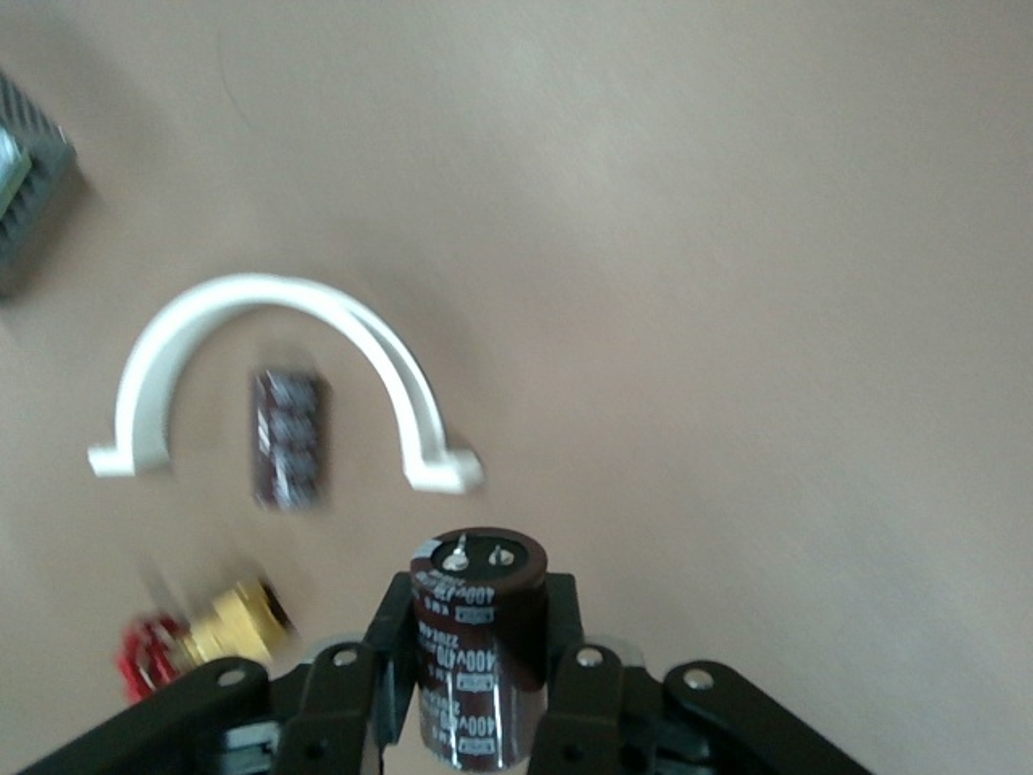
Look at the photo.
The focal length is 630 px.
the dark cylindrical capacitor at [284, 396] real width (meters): 0.030
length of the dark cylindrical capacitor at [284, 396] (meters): 0.063
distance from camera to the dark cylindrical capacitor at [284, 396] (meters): 0.282
